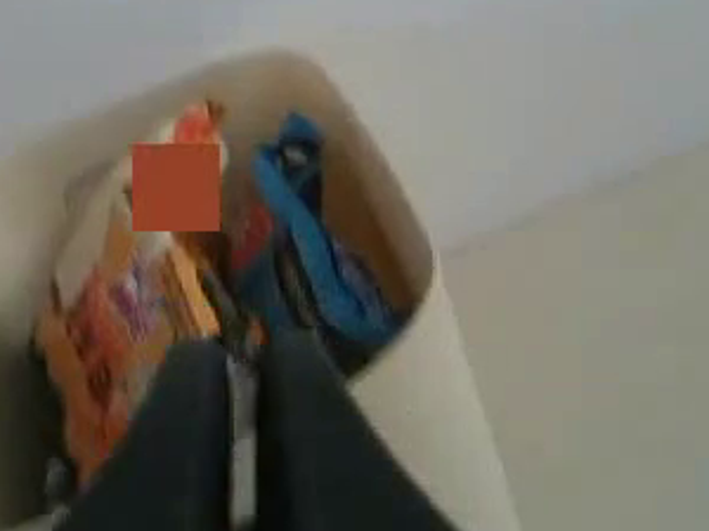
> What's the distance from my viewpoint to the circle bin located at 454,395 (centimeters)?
Its depth is about 33.4 cm.
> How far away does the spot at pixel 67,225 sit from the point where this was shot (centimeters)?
49.8 cm, roughly.
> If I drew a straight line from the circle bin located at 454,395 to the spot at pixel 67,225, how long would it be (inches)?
Best guess: 9.0 in.
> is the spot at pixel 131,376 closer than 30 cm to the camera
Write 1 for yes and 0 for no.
0
